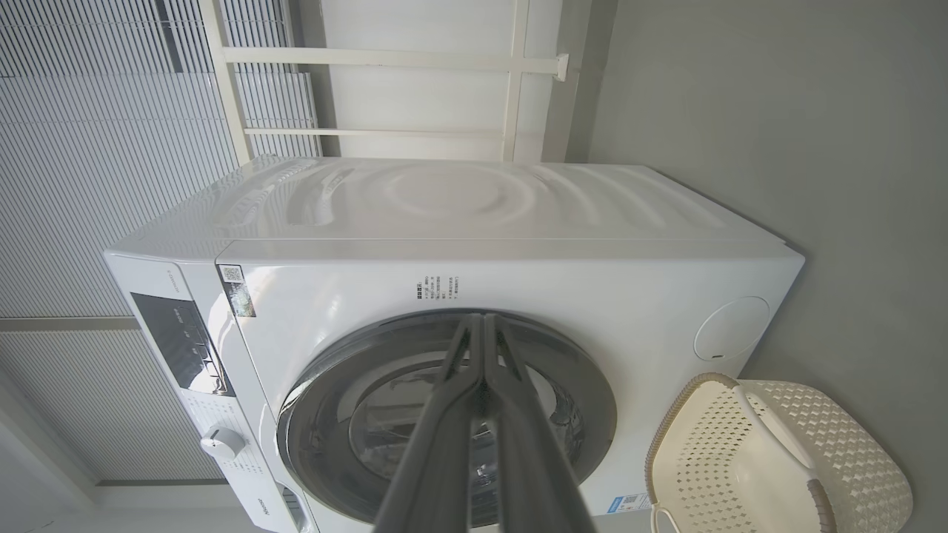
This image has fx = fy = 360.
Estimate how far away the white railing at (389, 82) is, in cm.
107.4
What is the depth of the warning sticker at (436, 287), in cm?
40.9
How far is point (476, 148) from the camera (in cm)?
128.8
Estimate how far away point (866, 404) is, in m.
0.39
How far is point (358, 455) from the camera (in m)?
0.57
